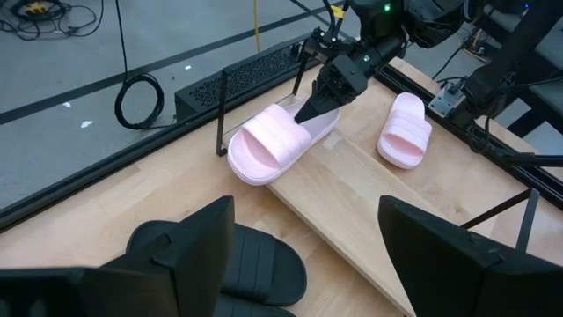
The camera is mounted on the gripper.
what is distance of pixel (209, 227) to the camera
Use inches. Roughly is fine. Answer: 3 in or so.
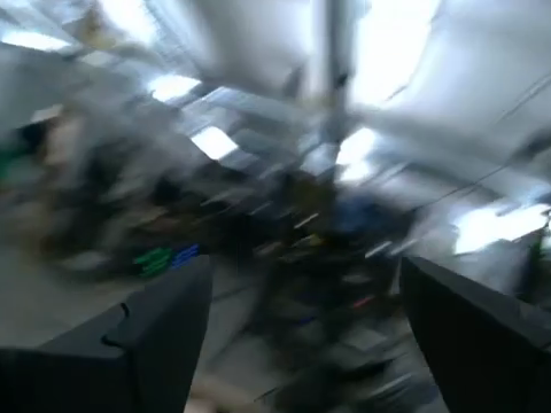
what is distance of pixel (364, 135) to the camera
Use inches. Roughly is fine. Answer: 110 in or so.
